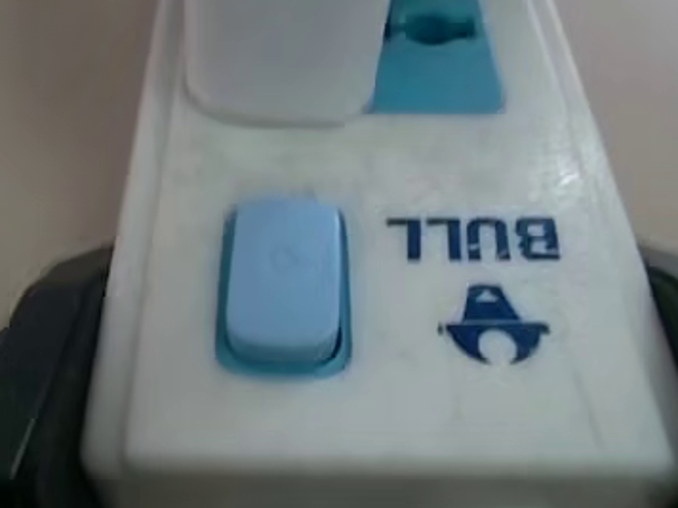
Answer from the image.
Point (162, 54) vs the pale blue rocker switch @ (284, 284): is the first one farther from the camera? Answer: Yes
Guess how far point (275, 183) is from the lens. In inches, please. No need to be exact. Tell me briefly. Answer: The range from the camera to point (275, 183) is 3 in.
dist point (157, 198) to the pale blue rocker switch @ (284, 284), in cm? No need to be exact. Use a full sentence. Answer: The direct distance between point (157, 198) and the pale blue rocker switch @ (284, 284) works out to 2 cm.
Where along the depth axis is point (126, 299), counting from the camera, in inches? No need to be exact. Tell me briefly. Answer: Looking through the camera, point (126, 299) is about 3 in away.
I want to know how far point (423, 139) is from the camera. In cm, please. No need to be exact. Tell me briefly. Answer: Point (423, 139) appears at a camera distance of 9 cm.
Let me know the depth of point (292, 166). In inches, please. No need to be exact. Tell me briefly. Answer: Along the camera's viewing axis, point (292, 166) is 4 in out.
